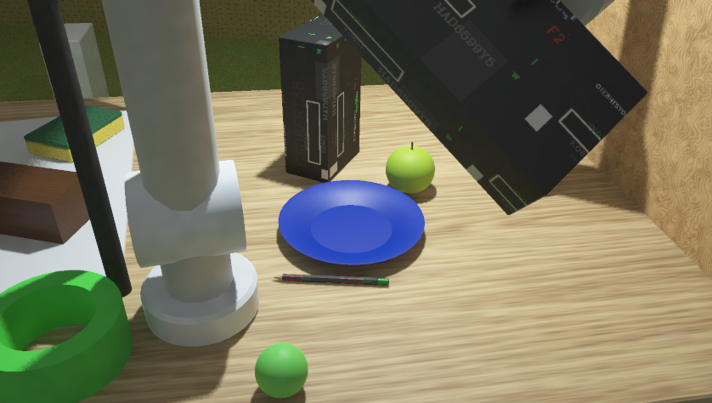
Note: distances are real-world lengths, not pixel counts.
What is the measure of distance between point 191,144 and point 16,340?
0.246 metres

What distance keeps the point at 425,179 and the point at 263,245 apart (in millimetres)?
210

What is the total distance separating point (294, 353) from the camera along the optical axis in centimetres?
45.8

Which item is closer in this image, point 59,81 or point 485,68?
point 485,68

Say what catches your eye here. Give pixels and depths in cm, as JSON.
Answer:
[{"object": "pencil", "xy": [333, 279], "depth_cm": 58.4}, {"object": "sponge", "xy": [55, 137], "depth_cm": 76.9}, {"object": "plate", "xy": [351, 222], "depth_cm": 67.0}]

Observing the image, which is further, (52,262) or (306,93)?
(306,93)

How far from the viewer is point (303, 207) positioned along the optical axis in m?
0.681

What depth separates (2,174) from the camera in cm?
63.9

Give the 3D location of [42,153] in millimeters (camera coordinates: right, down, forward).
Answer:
(-420, -64, 775)

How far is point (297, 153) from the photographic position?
2.437ft

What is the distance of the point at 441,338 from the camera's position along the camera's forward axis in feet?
1.731

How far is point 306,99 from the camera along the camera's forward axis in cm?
69.5

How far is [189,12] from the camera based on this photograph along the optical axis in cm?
37.8

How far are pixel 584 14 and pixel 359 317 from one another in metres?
0.327

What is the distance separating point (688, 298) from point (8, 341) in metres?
0.631

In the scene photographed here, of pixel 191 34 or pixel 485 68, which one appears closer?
pixel 485 68

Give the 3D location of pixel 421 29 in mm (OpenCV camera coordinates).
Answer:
(33, -85, 287)

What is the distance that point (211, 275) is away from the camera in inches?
19.77
